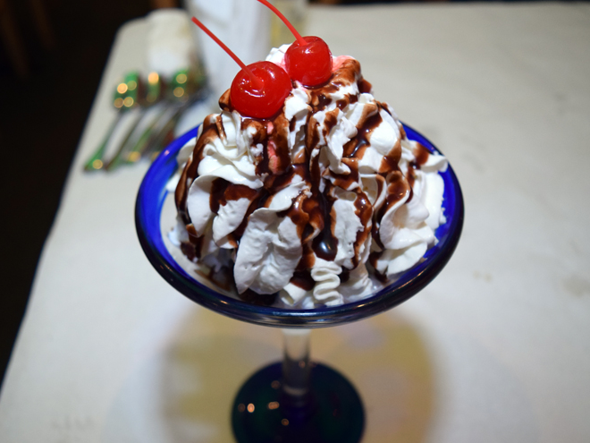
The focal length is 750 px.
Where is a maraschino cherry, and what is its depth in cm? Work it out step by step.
Location: (256, 84)
Endpoints: (192, 17), (279, 110)
Span in the image = sqrt((279 - 192)^2 + (110 - 17)^2) = 127 px
Real span ≈ 4.4 cm
Depth = focal length * real span / span in the image = 750 * 4.4 / 127 = 26.0 cm
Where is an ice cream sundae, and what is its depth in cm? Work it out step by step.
Location: (307, 184)
Endpoints: (181, 152), (443, 219)
Span in the image = sqrt((443 - 181)^2 + (219 - 152)^2) = 270 px
Real span ≈ 9.8 cm
Depth = focal length * real span / span in the image = 750 * 9.8 / 270 = 27.2 cm
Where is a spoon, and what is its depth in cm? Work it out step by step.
Location: (164, 115)
Endpoints: (111, 169), (199, 69)
Span in the image = sqrt((199 - 111)^2 + (169 - 69)^2) = 133 px
Real span ≈ 9.2 cm
Depth = focal length * real span / span in the image = 750 * 9.2 / 133 = 51.9 cm
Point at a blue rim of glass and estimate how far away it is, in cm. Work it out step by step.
Location: (288, 315)
Endpoints: (140, 242), (443, 267)
Span in the image = sqrt((443 - 140)^2 + (267 - 242)^2) = 304 px
Real span ≈ 10.9 cm
Depth = focal length * real span / span in the image = 750 * 10.9 / 304 = 26.9 cm
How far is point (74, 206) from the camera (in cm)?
46.3
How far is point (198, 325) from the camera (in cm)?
40.0
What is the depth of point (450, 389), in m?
0.365
